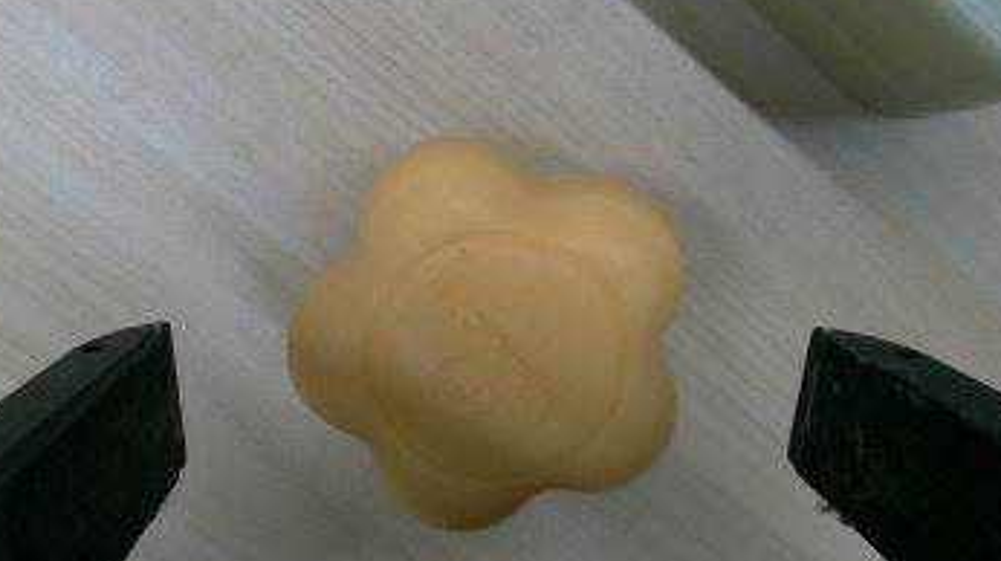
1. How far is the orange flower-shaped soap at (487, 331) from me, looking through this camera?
3.7 in
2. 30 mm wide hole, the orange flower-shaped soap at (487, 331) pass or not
No
